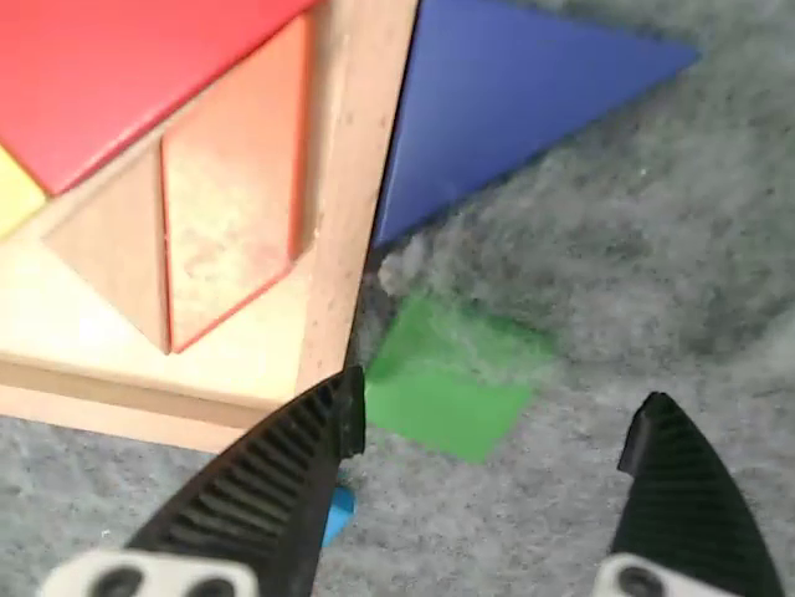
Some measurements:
For a 2.1 inches opening, is the green square at column 455, row 379 narrow enough? Write 1 for yes and 0 for no.

1

As seen in the photo, which lies farther from the camera: the green square at column 455, row 379 or the dark blue-purple triangle at column 509, row 87?

green square

